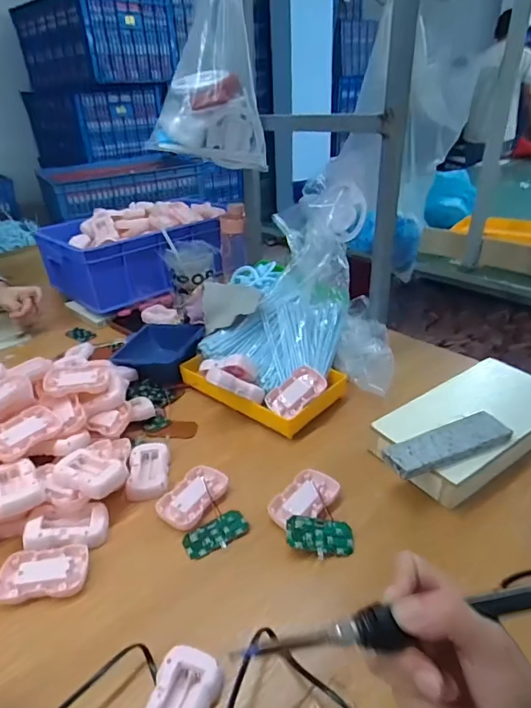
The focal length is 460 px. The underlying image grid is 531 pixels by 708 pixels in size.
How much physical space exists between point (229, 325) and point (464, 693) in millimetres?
622

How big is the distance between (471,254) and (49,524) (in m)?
1.125

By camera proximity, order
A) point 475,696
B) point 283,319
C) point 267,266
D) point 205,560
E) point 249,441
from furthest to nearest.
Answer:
point 267,266
point 283,319
point 249,441
point 205,560
point 475,696

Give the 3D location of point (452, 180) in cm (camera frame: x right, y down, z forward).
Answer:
(60.6, -56.1, 149.0)

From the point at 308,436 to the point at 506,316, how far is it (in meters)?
1.499

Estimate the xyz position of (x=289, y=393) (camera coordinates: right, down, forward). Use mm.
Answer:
(35, 58, 678)

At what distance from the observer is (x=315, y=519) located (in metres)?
0.519

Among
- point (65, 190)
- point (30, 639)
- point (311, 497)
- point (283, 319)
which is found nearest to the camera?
point (30, 639)

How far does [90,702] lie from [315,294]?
0.629m

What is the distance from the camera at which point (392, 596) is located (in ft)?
0.851

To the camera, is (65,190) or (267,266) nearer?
(267,266)

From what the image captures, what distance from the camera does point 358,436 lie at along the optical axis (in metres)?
0.625

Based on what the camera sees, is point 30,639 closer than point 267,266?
Yes

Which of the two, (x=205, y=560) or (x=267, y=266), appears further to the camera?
(x=267, y=266)

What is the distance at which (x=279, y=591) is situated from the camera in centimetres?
46.8

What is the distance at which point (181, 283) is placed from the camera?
100.5 centimetres

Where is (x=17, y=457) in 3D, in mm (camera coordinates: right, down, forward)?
(-304, 127, 564)

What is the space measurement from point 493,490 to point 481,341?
1.061 metres

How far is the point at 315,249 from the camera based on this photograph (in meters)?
0.813

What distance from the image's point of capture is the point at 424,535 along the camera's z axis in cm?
52.5

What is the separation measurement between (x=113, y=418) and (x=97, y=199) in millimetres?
2030

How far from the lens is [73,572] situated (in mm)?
479

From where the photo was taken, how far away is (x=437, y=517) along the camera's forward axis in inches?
21.38
